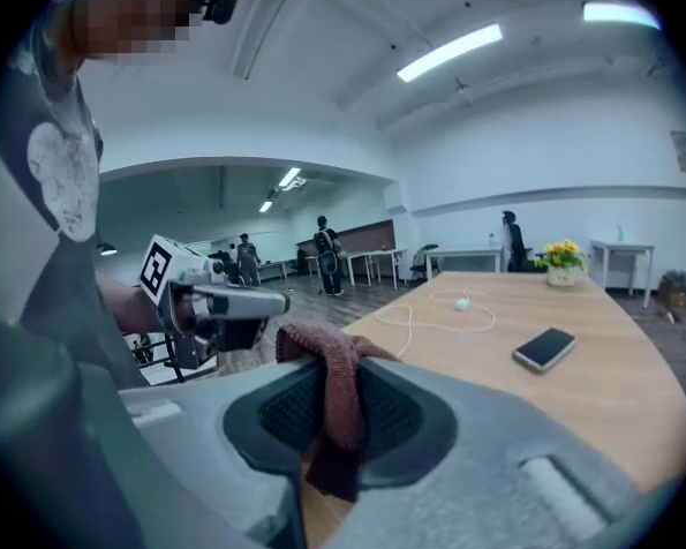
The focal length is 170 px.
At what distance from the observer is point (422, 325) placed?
44.3 centimetres

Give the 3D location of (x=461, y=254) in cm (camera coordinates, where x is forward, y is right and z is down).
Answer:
(188.6, 146.3, -24.4)

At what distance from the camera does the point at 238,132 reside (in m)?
1.425

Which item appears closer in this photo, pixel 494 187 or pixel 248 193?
pixel 494 187

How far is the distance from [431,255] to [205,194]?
6294 millimetres

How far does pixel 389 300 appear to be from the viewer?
276.2 centimetres

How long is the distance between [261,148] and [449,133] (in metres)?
2.857

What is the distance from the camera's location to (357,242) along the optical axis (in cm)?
453.3

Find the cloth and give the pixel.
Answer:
(338,390)

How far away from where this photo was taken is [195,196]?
4.198m

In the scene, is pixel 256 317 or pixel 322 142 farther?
pixel 322 142

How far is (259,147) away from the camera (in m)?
1.598

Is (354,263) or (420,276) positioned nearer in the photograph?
(420,276)

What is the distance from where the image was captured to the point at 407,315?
52.3 cm

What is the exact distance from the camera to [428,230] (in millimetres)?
3088

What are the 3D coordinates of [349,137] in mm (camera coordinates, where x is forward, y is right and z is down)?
(2300, 101, -2143)

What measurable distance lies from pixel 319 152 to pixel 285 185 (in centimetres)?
232.7

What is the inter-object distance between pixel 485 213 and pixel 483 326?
2.862 m
